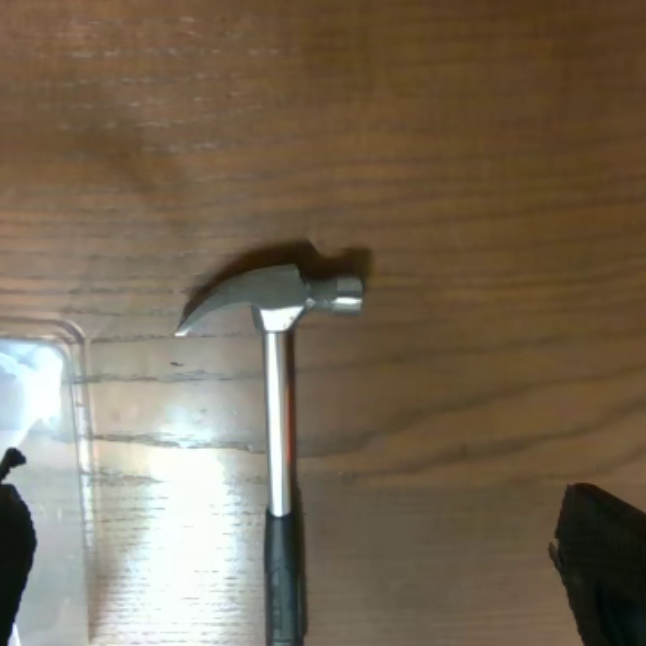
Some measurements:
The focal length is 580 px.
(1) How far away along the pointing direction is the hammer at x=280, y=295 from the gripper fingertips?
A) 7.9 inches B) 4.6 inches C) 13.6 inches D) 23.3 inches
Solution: B)
